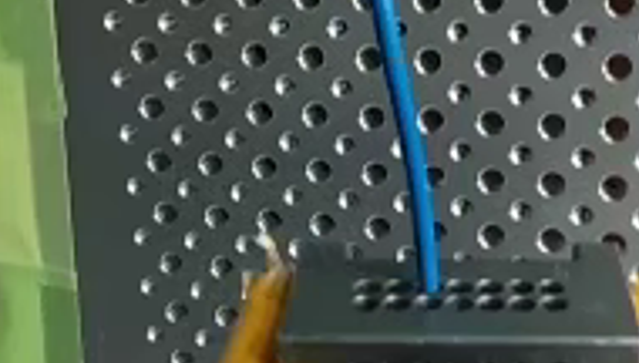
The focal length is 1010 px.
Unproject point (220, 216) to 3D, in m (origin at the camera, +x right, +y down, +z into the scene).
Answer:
(-0.035, 0.013, 0.373)

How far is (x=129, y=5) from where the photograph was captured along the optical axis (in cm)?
35.1

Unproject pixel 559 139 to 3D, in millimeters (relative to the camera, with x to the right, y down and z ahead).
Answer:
(77, -13, 317)

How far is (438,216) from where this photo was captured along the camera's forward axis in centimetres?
34.0

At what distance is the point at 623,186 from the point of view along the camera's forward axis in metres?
0.318

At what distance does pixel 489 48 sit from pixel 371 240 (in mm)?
81

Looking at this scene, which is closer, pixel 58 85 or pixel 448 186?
pixel 448 186

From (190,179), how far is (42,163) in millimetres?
58

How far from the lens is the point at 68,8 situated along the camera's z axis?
0.360 metres

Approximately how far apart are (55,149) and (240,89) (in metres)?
0.079

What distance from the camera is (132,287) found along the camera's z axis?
393 mm

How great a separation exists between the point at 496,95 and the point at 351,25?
0.052 metres

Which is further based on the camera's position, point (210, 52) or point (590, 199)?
point (210, 52)

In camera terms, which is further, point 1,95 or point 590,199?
point 1,95

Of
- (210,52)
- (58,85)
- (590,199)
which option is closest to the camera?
(590,199)

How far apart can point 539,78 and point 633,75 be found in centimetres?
2.9

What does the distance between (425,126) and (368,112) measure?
2.0 cm

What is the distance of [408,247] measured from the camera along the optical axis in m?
0.349

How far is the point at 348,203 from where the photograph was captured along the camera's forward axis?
353 millimetres

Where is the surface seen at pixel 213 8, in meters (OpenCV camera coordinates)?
(-0.035, -0.057, 0.341)

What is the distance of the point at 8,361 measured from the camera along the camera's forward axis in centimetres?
42.6

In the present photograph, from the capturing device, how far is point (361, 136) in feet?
1.114

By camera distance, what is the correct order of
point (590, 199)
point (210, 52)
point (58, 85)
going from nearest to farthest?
point (590, 199) → point (210, 52) → point (58, 85)
